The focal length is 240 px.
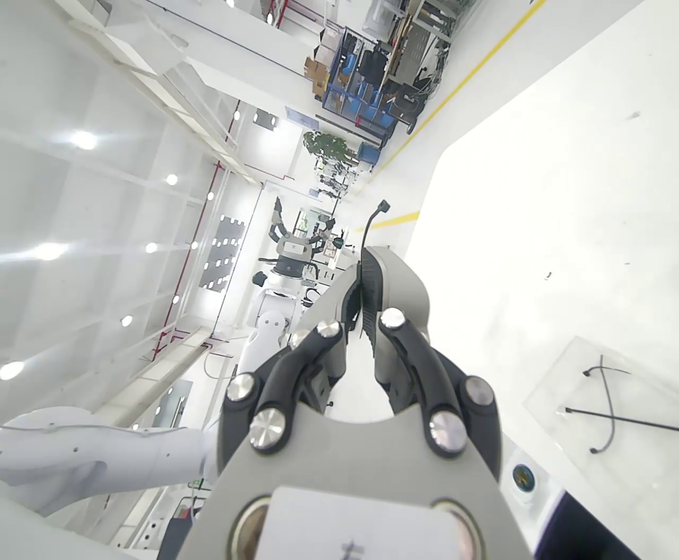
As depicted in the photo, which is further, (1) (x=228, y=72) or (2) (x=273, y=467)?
(1) (x=228, y=72)

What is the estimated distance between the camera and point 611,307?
0.238 meters

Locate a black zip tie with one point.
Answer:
[366,231]

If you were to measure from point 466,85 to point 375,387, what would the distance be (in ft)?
9.965

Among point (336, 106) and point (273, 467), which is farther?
point (336, 106)

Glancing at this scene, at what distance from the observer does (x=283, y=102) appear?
13.036 feet

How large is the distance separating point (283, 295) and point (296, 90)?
4657 millimetres

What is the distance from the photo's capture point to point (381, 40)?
130.64 inches

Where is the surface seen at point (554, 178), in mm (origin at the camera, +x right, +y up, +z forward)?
(288, 123, 351)

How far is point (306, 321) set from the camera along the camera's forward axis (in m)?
0.093

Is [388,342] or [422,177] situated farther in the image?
[422,177]

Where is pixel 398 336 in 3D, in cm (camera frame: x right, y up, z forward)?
(1.3, -2.5, 8.1)

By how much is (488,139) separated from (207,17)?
17.400ft

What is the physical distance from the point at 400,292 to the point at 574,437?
0.931 feet

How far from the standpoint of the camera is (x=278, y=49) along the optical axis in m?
3.823

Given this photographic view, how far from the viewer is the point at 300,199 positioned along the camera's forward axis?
22.434ft

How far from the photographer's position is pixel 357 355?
2.772 m

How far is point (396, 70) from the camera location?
3.377 m
